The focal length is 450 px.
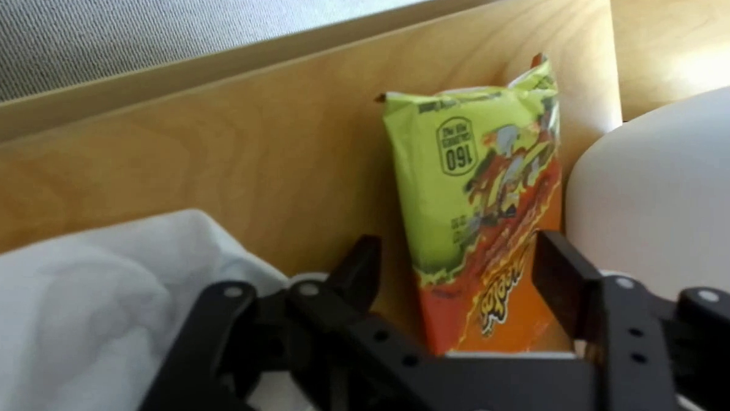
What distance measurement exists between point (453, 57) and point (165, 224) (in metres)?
0.134

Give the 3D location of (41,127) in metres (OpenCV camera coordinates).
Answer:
(-0.089, -0.021, 0.124)

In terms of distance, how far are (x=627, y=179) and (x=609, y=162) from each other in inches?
0.57

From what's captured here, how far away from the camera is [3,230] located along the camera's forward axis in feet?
0.300

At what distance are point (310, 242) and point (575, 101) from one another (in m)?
0.204

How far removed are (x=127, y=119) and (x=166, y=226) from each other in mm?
27

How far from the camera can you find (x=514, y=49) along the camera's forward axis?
0.219m

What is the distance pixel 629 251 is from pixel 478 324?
9.5cm

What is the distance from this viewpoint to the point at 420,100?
0.467 ft

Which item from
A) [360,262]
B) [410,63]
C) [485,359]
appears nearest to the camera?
[485,359]

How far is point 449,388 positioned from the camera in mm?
75

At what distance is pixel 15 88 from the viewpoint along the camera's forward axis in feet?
2.242

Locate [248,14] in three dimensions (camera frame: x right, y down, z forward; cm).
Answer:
(-24.1, -39.7, 93.5)

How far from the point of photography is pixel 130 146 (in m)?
0.107

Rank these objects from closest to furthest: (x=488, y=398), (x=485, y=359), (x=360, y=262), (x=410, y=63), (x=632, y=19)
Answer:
(x=488, y=398) → (x=485, y=359) → (x=360, y=262) → (x=410, y=63) → (x=632, y=19)

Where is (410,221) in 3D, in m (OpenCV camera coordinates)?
(0.016, 0.005, 0.153)

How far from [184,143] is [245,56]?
0.066m

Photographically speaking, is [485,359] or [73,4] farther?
[73,4]

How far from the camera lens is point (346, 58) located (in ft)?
0.492

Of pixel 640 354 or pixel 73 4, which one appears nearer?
pixel 640 354

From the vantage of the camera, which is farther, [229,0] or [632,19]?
[632,19]

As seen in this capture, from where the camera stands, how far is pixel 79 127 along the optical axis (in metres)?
0.100

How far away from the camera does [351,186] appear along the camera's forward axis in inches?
6.03
